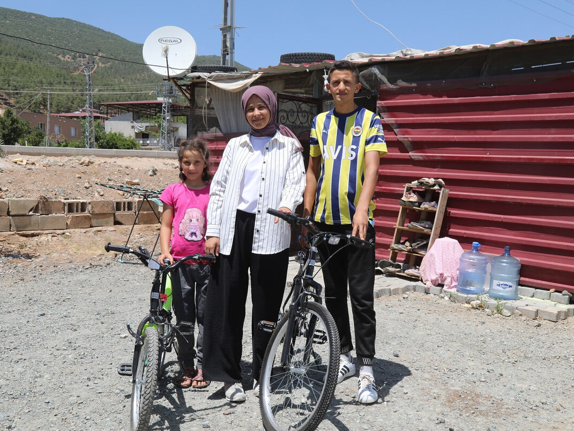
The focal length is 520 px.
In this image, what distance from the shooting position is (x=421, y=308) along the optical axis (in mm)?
5717

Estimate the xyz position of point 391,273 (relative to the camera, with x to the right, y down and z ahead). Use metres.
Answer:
(1.42, 0.79, 7.08)

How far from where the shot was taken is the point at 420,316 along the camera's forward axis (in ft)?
17.8

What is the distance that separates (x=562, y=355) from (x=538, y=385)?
2.81ft

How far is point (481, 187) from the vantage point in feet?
21.4

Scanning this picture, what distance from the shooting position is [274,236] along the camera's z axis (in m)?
3.15

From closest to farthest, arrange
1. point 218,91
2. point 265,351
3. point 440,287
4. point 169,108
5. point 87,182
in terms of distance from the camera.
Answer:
point 265,351 < point 440,287 < point 218,91 < point 87,182 < point 169,108

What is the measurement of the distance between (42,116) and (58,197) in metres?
60.3

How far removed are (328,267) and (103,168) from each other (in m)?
14.0

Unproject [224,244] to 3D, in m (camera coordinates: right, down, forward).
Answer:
(-0.39, 0.18, 3.19)

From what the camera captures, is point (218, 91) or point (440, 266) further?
point (218, 91)

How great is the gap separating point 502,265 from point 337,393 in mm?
3461

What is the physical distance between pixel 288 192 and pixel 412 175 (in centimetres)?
433

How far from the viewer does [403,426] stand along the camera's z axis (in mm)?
2955

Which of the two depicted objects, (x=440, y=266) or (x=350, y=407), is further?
(x=440, y=266)

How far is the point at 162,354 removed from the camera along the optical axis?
291 cm

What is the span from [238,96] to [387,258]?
406 cm

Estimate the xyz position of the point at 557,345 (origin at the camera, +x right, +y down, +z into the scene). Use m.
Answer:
(2.37, 1.14, 4.63)

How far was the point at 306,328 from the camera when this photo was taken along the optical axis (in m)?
2.85

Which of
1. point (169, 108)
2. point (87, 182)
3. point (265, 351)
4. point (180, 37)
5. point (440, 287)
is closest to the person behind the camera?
point (265, 351)

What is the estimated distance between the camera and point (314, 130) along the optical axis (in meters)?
3.38

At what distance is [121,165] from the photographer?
17.0 metres
